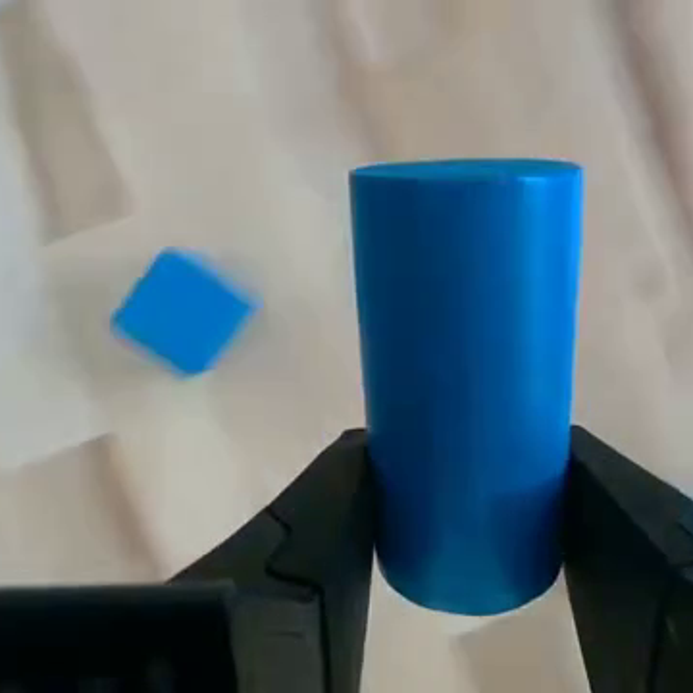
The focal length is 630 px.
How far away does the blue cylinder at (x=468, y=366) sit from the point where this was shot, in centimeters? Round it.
about 7 centimeters
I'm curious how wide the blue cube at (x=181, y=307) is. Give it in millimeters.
about 37 millimeters
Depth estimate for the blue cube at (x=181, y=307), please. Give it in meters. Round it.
about 0.20 meters
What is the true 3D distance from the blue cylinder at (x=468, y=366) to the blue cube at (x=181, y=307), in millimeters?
about 146 millimeters
